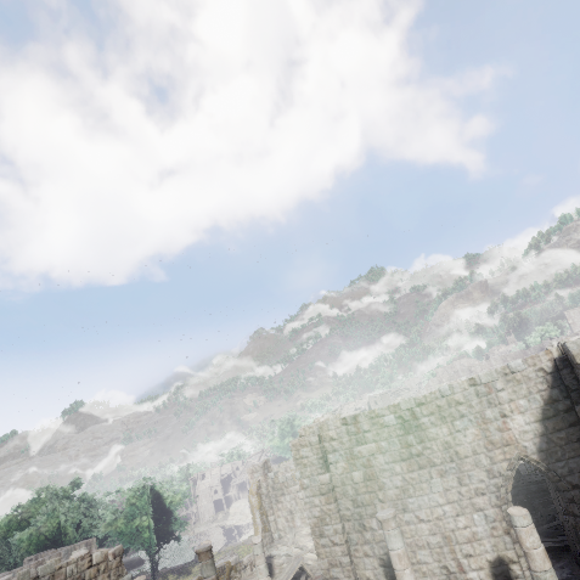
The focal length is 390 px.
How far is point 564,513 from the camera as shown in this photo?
1102 centimetres

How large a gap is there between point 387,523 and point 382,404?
221 feet

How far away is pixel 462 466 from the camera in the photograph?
12.4 metres

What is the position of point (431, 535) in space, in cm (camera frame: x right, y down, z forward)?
(488, 851, 1242)

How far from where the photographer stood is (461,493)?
12230 mm

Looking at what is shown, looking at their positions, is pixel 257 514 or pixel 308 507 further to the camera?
pixel 257 514

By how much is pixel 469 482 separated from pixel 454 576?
3.11 m

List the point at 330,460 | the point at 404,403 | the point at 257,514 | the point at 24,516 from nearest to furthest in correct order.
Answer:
the point at 404,403 → the point at 330,460 → the point at 257,514 → the point at 24,516

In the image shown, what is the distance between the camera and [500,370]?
40.7 feet

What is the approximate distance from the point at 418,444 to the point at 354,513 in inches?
142

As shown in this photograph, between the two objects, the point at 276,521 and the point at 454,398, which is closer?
the point at 454,398

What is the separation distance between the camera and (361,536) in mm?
13538

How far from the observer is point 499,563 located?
1128cm

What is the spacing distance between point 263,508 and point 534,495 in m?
16.5

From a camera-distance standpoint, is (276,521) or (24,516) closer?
(276,521)

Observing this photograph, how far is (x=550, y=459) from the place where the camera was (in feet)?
36.5

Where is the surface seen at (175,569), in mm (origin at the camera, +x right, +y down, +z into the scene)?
(-11157, 28245, 38556)

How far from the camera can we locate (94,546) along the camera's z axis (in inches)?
1086

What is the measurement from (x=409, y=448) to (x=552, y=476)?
4500mm

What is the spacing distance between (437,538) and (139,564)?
2540 inches

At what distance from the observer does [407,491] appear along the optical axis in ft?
42.8

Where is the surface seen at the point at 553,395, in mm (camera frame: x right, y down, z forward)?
(8459, 3455, 11433)

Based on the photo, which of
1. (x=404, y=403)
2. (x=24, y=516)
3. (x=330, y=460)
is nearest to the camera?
(x=404, y=403)
